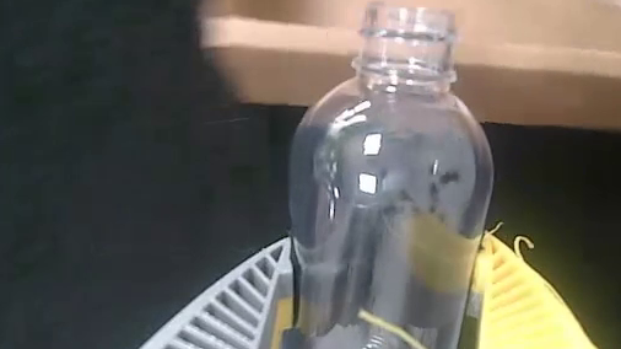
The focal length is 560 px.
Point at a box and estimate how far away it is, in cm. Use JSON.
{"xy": [509, 92], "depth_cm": 16.9}
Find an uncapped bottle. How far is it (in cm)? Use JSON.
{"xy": [394, 137], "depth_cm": 10.5}
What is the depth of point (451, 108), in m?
0.110
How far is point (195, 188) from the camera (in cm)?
18.9
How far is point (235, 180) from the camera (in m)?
0.190
